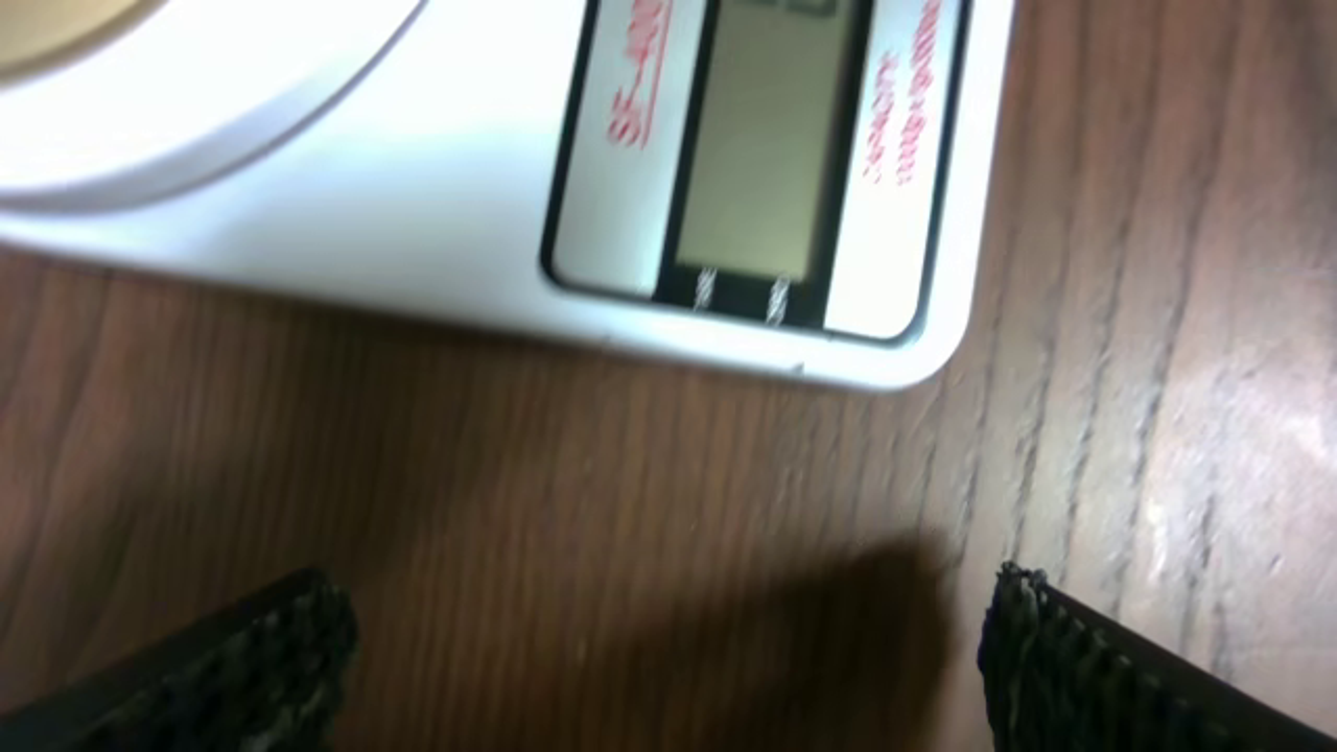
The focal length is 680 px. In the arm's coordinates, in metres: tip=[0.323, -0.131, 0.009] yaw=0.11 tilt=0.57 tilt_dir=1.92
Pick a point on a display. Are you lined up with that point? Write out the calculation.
Display: pixel (763, 163)
Spot straight below the gripper: (684, 588)
Error right in the image ~ 0.014 m
Error up in the image ~ 0.065 m
Image right, in the arm's axes = (cos(yaw), sin(yaw)) = (cos(0.11), sin(0.11)) = (0.994, 0.110)
Image up, in the arm's axes = (-sin(yaw), cos(yaw)) = (-0.110, 0.994)
Move = error right * image right + error up * image up = 0.014 * (0.994, 0.110) + 0.065 * (-0.110, 0.994) = (0.007, 0.066) m
Target = tip + move = (0.323, -0.131) + (0.007, 0.066) = (0.330, -0.065) m
Length of the move = sqrt(0.007**2 + 0.066**2) = 0.066 m
Lined up (within 0.02 m)? 0.066 >= 0.02, so no
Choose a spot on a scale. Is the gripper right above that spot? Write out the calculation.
Scale: pixel (671, 178)
Spot straight below the gripper: (684, 588)
Error right in the image ~ 0.001 m
Error up in the image ~ 0.063 m
Image right, in the arm's axes = (cos(yaw), sin(yaw)) = (cos(0.11), sin(0.11)) = (0.994, 0.110)
Image up, in the arm's axes = (-sin(yaw), cos(yaw)) = (-0.110, 0.994)
Move = error right * image right + error up * image up = 0.001 * (0.994, 0.110) + 0.063 * (-0.110, 0.994) = (-0.006, 0.063) m
Target = tip + move = (0.323, -0.131) + (-0.006, 0.063) = (0.317, -0.068) m
Length of the move = sqrt((-0.006)**2 + 0.063**2) = 0.063 m
Lined up (within 0.02 m)? 0.063 >= 0.02, so no
